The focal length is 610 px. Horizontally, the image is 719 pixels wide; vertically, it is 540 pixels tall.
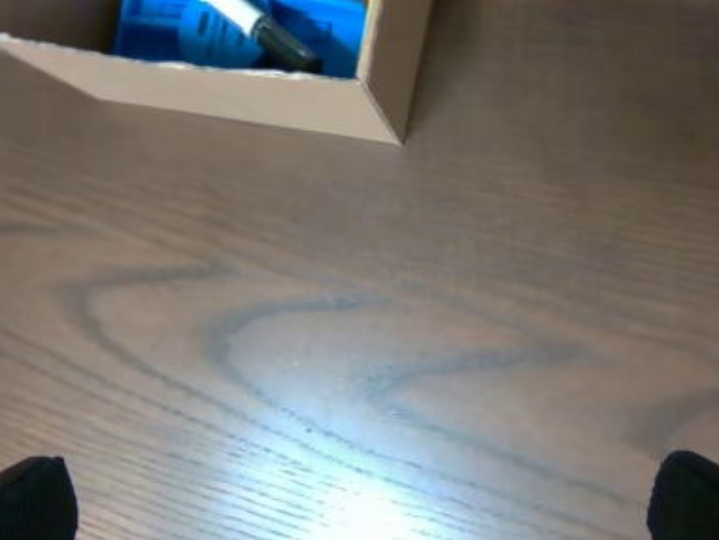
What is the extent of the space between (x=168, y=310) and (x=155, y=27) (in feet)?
0.527

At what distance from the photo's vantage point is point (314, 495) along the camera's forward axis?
334 millimetres

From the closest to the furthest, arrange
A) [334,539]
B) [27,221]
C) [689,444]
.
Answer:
[689,444], [334,539], [27,221]

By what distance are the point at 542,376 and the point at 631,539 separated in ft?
0.293

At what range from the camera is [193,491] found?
34.9cm

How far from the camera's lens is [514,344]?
316mm

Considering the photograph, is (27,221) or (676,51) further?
(27,221)

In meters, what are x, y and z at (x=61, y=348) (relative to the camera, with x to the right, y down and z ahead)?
(-0.182, 0.048, 0.372)

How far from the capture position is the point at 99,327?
0.367 m

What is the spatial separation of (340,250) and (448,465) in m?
0.128

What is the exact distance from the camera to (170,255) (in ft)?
1.178

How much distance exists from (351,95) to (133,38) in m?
0.169

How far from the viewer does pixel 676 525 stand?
0.288ft

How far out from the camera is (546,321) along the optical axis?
31.4cm

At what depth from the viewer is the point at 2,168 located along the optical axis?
0.387m

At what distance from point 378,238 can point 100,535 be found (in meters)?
0.241

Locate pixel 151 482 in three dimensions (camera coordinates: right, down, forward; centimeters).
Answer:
(-12.1, 12.4, 35.5)

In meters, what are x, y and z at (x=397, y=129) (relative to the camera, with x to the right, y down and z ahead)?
(0.019, -0.072, 0.315)

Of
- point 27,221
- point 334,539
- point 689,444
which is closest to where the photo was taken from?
point 689,444

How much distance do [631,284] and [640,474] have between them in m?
0.094

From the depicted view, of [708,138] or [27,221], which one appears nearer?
[708,138]

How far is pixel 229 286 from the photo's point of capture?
1.151ft
